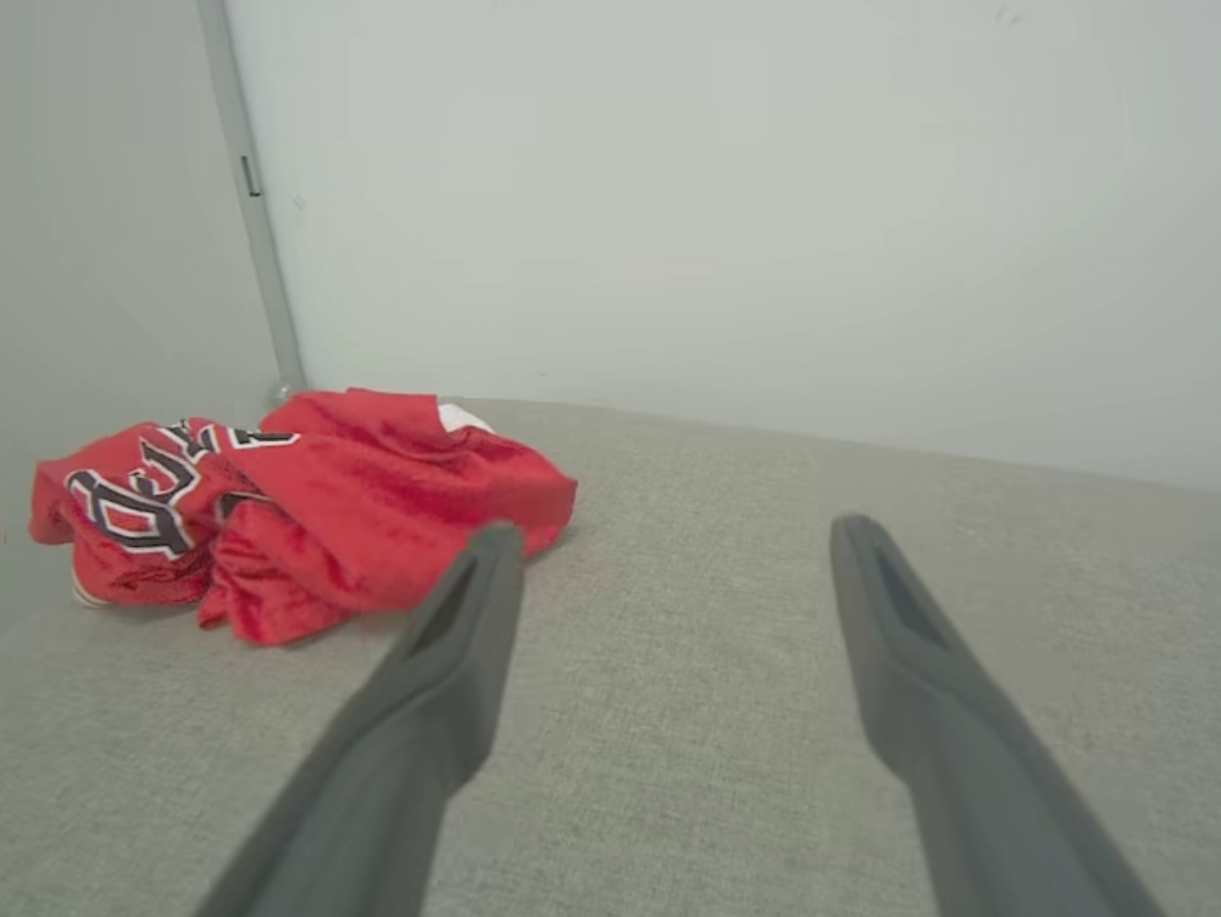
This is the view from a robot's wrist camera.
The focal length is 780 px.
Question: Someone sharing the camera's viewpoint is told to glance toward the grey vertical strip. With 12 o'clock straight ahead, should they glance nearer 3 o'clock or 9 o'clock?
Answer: 9 o'clock

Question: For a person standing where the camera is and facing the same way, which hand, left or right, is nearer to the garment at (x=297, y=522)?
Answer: Left

